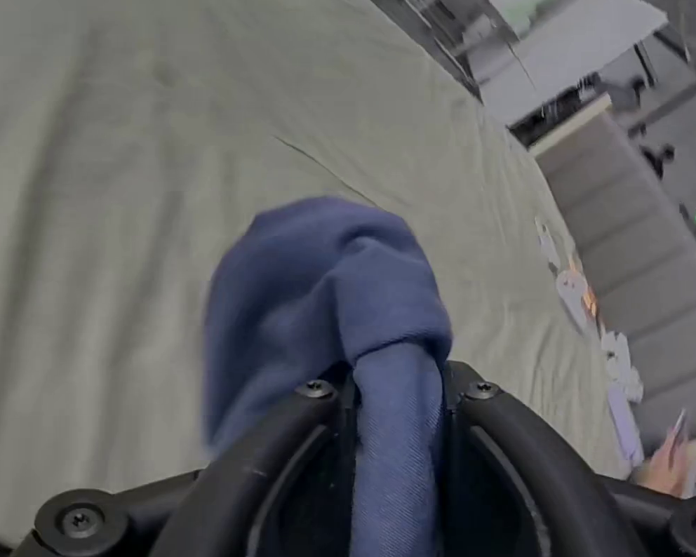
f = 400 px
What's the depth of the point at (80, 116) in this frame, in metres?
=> 0.233 metres
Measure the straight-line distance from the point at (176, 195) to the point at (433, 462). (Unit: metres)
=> 0.257 metres
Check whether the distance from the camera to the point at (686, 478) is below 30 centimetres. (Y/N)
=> N
